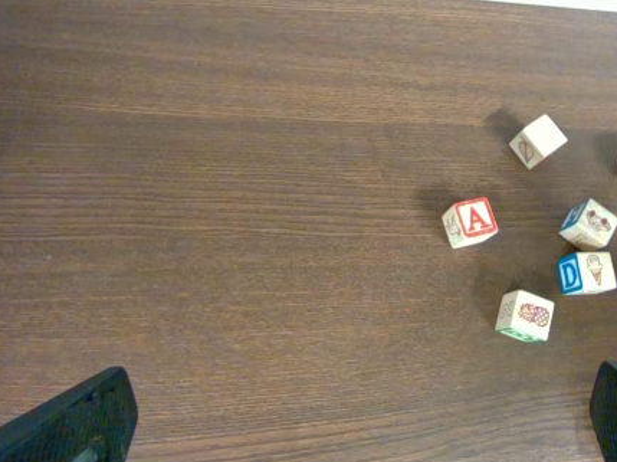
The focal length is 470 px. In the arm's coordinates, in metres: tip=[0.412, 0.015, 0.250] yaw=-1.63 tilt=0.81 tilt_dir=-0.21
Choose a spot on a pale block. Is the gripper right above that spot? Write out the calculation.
Pale block: pixel (527, 310)
Spot straight below the gripper: (308, 390)
Error right in the picture ≈ 0.161 m
Error up in the picture ≈ 0.059 m
Picture right, in the arm's axes = (cos(yaw), sin(yaw)) = (cos(-1.63), sin(-1.63)) = (-0.059, -0.998)
Picture up, in the arm's axes = (-sin(yaw), cos(yaw)) = (0.998, -0.059)
Move = error right × picture right + error up × picture up = 0.161 × (-0.059, -0.998) + 0.059 × (0.998, -0.059) = (0.049, -0.164) m
New position = tip + move = (0.412, 0.015) + (0.049, -0.164) = (0.461, -0.149) m
Distance to move = √(0.049² + (-0.164)²) = 0.171 m
Lined up (within 0.02 m)? 0.171 ≥ 0.02, so no
